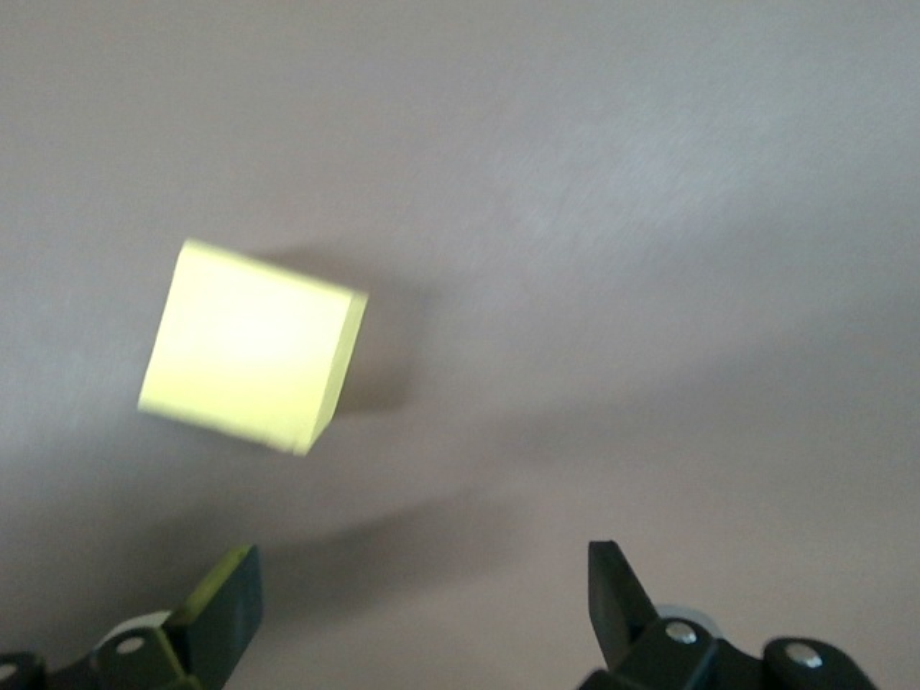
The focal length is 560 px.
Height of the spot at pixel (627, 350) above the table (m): 0.000
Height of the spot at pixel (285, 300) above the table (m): 0.050
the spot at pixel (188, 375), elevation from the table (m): 0.050
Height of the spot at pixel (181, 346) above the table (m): 0.050
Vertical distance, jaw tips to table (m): 0.102
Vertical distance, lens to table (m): 0.261
